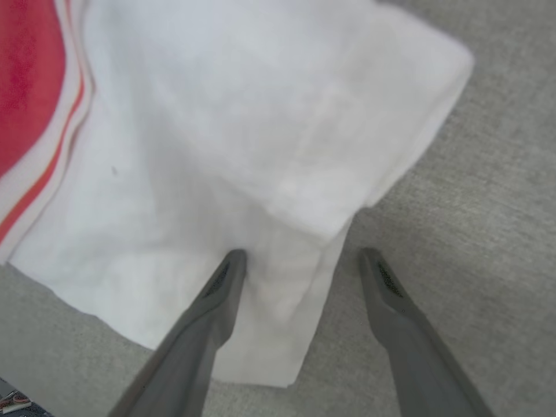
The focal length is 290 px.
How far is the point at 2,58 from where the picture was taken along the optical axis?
0.346 feet

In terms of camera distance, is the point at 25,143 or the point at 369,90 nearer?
the point at 369,90

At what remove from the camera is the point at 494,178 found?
75 millimetres

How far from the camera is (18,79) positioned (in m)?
0.105

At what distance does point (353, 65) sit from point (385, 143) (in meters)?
0.023

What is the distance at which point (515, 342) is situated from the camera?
0.077 metres

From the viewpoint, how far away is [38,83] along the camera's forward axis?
0.341 feet

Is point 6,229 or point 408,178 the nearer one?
point 408,178

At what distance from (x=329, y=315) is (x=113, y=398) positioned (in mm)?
95

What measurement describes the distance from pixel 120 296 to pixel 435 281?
0.106m

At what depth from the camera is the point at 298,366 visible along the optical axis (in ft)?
0.306

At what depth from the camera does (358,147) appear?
0.256 feet

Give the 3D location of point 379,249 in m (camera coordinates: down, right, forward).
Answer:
(0.012, 0.030, 0.083)

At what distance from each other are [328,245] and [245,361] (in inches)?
1.99

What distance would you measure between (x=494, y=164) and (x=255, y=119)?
2.66 inches

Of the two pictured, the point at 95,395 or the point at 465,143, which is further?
the point at 95,395

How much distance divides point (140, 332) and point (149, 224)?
0.129 feet

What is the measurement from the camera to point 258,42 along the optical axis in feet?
0.267

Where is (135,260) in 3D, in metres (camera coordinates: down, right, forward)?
(0.018, -0.050, 0.105)

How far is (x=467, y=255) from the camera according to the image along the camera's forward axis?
0.254 feet

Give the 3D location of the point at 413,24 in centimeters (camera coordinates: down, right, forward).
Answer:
(-5.1, 3.7, 7.6)
